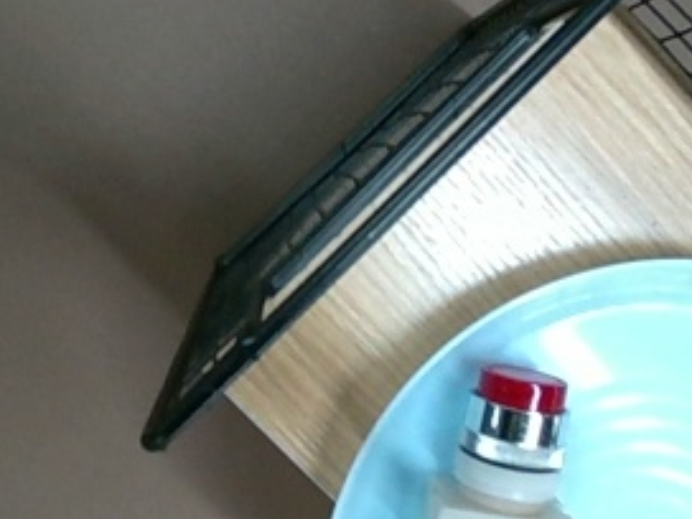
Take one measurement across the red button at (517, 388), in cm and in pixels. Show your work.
True size ≈ 2.1 cm
Endpoints: (480, 381), (562, 397)
Size in the image = √((562 − 480)² + (397 − 381)²) = 84 px
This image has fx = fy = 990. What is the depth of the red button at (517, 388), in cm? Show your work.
Distance from the camera = focal length × true size / size in the image = 990 × 2.1 / 84 = 24.8 cm
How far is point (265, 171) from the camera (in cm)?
42.4
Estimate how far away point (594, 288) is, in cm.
25.8
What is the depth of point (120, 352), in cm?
42.9
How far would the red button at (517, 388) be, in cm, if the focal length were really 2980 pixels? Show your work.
Distance from the camera = focal length × true size / size in the image = 2980 × 2.1 / 84 = 74.5 cm
